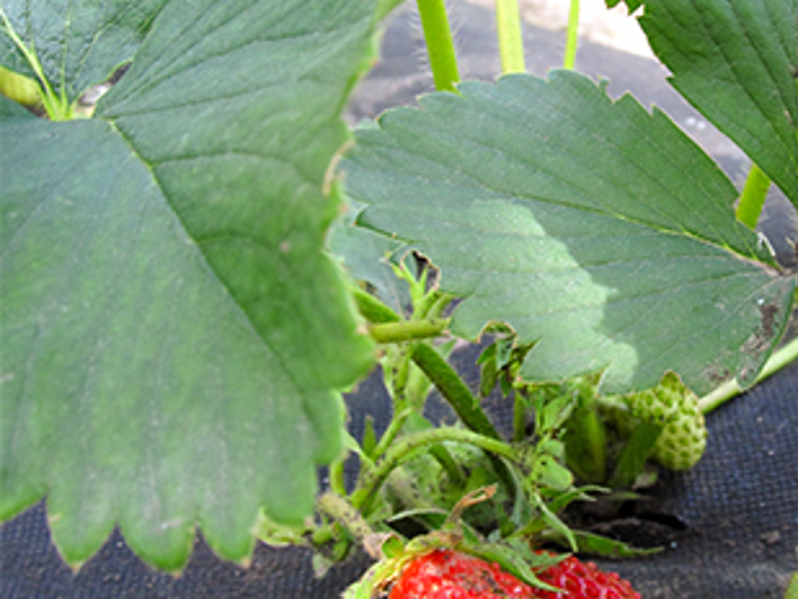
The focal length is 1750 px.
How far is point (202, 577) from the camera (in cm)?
31.4
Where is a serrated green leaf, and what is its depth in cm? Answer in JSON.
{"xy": [574, 231], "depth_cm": 24.1}
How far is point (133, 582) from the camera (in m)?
0.314
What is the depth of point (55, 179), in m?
0.207
